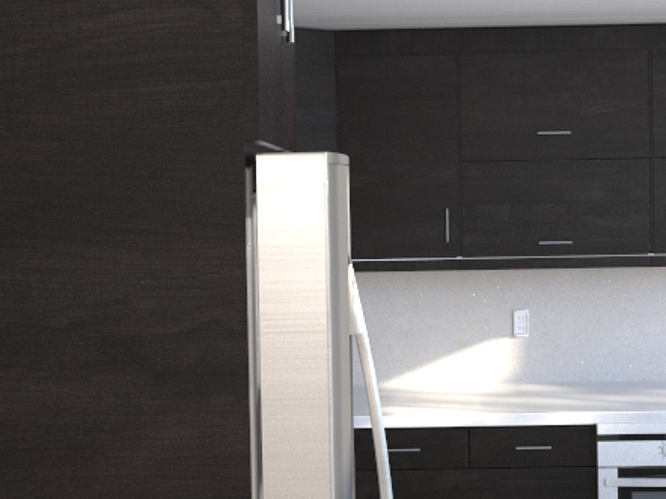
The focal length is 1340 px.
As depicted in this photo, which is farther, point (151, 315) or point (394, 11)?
point (394, 11)

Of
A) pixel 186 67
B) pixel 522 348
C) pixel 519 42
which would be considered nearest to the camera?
pixel 186 67

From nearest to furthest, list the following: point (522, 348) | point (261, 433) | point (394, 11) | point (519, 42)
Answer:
point (261, 433), point (394, 11), point (519, 42), point (522, 348)

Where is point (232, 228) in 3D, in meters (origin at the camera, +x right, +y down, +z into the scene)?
(-0.08, -0.02, 1.12)

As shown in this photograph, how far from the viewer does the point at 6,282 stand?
1.12 m

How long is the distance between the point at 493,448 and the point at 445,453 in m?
0.17

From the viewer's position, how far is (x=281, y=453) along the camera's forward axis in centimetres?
115

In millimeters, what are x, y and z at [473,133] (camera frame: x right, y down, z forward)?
(529, -437, 5015)

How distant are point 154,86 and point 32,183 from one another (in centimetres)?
13

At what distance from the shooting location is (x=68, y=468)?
113cm

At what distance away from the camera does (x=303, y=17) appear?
459cm

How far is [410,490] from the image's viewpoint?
4756 mm

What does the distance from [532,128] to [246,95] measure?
3999mm

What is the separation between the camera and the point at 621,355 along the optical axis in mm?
5395

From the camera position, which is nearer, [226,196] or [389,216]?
[226,196]

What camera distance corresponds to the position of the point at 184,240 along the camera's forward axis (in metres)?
1.12

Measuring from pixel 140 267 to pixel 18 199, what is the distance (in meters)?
0.12

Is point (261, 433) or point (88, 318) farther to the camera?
point (261, 433)

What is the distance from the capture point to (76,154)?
112 cm

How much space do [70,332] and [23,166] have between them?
14 cm

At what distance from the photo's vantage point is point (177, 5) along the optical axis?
1.11m

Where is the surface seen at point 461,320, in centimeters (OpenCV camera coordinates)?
(52, 28, 539)

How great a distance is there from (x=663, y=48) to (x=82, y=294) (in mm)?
4205
